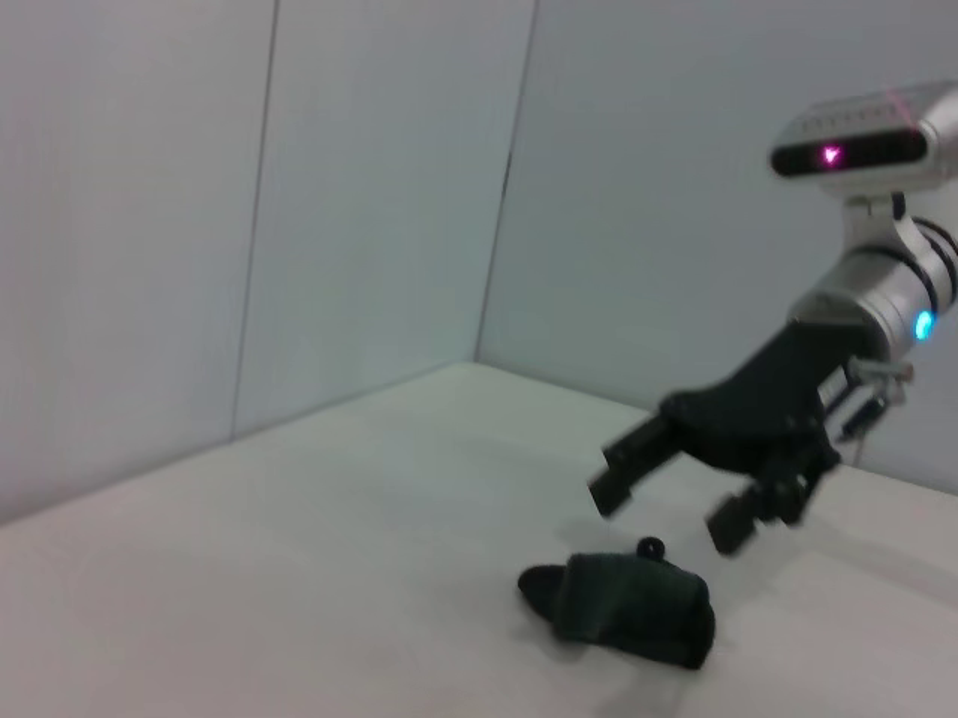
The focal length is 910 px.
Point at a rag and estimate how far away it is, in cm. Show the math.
Pixel: (621, 605)
Edges: (524, 570), (714, 613)
Size in pixels = √((714 - 524)² + (613 - 570)²) = 195 px
True size ≈ 10.3 cm
Depth = focal length · true size / size in pixels = 910 · 10.3 / 195 = 48.1 cm
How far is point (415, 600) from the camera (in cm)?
48.6
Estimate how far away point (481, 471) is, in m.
0.679
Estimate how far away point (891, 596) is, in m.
0.597
